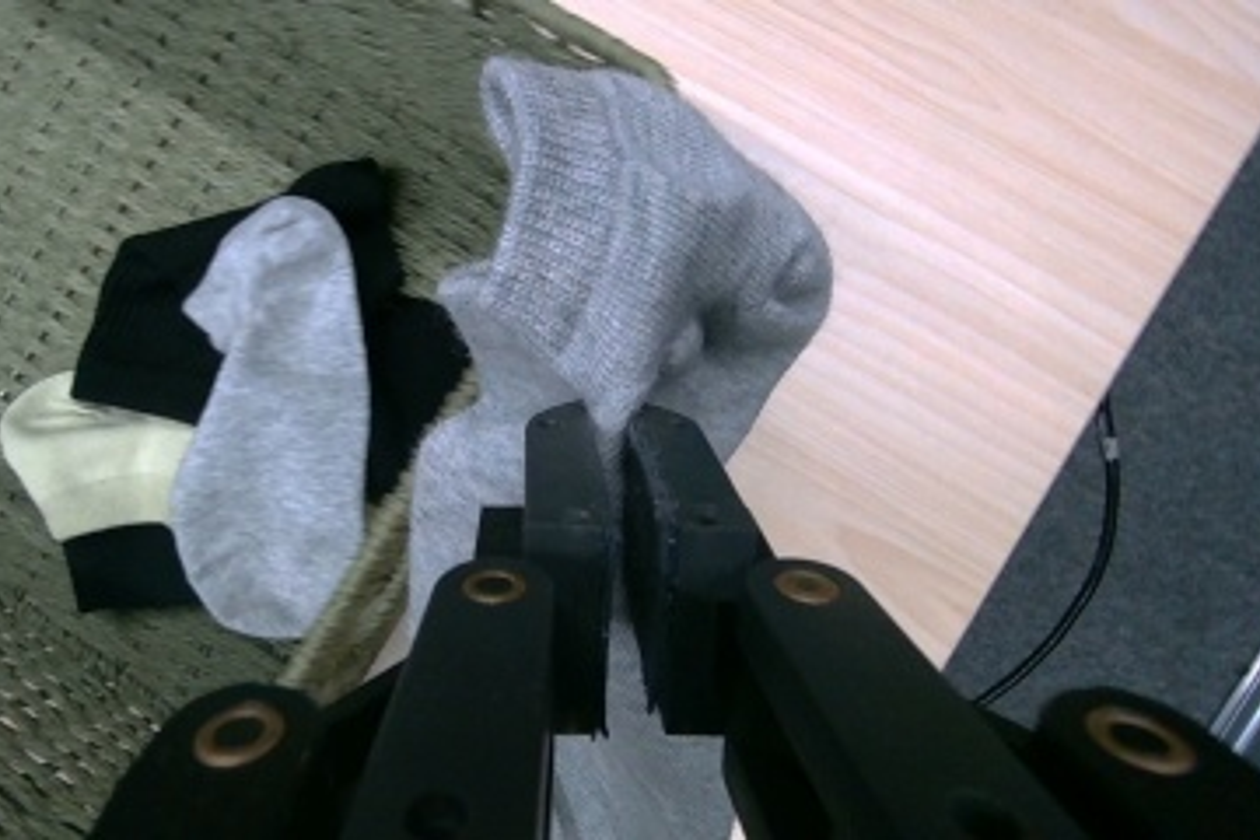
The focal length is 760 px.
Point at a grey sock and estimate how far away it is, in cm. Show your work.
Location: (267, 488)
Endpoints: (262, 635), (280, 201)
Size in the image = sqrt((280 - 262)**2 + (635 - 201)**2) = 434 px
True size ~ 14.9 cm
Depth = focal length * true size / size in the image = 760 * 14.9 / 434 = 26.1 cm
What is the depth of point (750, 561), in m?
0.081
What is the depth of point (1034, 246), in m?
0.288
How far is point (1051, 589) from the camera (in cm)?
91.7
